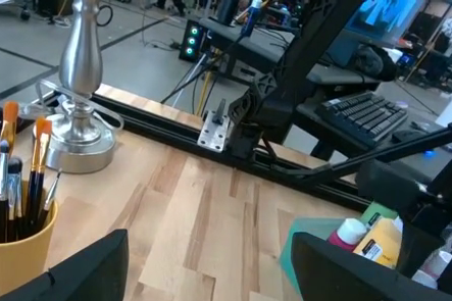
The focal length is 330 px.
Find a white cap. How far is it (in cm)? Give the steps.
Location: (352, 231)
Endpoints: (344, 241), (359, 221)
Apparent size = sqrt((359 - 344)^2 + (241 - 221)^2) = 25 px
Real size ≈ 3.0 cm
Distance from the camera = focal length * real size / apparent size = 330 * 3.0 / 25 = 39.6 cm
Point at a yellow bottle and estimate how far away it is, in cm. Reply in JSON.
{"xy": [379, 246], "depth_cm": 34.0}
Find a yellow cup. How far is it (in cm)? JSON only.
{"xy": [2, 265], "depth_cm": 25.1}
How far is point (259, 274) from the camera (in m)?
0.43
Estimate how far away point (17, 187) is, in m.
0.29
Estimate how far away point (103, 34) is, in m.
4.05
